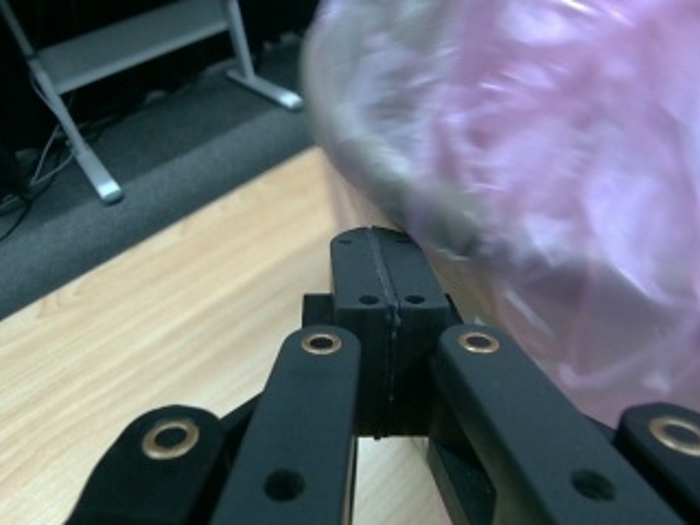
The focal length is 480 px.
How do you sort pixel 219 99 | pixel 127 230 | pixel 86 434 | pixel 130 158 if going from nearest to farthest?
pixel 86 434
pixel 127 230
pixel 130 158
pixel 219 99

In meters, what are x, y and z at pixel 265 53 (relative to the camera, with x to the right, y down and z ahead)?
(-0.393, -0.972, 2.190)

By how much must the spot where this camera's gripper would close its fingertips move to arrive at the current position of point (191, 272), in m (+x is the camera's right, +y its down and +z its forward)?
(-0.127, 0.000, 0.246)

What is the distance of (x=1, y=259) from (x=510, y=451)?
5.527 ft

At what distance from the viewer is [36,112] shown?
62.91 inches

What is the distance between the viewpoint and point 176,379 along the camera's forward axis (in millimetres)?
293

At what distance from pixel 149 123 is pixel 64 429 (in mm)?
1842

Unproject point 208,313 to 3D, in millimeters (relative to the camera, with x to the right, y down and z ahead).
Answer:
(-99, 36, 329)

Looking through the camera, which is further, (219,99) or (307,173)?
(219,99)

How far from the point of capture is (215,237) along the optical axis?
38.6 cm

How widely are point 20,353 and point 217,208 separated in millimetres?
183

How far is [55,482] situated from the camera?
0.253m

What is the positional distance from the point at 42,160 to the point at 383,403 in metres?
1.974

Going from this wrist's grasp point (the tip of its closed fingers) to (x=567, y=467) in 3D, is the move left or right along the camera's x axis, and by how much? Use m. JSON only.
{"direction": "right", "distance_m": 0.018}

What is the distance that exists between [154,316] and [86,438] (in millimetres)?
90

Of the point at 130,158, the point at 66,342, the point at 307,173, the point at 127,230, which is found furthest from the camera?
the point at 130,158

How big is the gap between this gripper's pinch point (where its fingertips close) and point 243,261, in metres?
0.264

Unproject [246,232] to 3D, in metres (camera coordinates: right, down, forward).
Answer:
(-0.085, -0.024, 0.386)

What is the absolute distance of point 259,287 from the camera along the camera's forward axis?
0.343 meters

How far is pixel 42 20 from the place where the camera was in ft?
4.952

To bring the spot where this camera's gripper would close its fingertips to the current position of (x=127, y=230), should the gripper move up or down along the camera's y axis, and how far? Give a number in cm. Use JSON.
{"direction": "up", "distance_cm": 10.4}

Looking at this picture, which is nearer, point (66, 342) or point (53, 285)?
point (66, 342)

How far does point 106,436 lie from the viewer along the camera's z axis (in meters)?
0.270

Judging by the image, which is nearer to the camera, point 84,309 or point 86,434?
point 86,434

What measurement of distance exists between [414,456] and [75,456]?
0.191m

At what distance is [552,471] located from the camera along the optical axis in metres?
0.051

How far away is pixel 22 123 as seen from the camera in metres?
1.600
